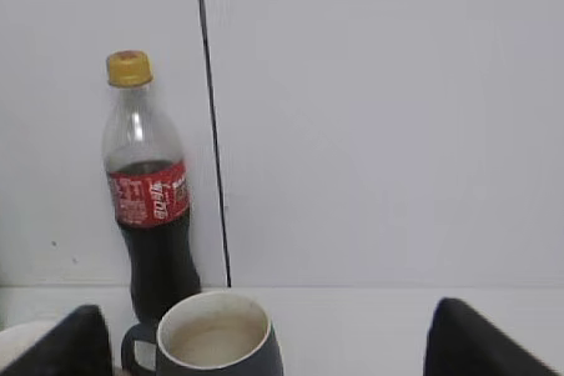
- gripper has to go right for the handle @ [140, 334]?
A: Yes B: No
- B
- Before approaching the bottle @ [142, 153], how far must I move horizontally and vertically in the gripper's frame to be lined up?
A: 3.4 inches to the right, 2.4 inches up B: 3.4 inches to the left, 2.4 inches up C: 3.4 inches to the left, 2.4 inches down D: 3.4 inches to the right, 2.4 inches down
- C
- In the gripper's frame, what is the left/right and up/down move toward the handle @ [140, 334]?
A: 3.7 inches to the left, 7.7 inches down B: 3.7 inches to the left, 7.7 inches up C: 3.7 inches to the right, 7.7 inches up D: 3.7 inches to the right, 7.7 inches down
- A
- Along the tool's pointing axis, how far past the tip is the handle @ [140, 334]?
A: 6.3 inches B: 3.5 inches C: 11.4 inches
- C
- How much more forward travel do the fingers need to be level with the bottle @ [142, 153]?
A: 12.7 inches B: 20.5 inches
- A
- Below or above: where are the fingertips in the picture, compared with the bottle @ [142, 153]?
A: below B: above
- A
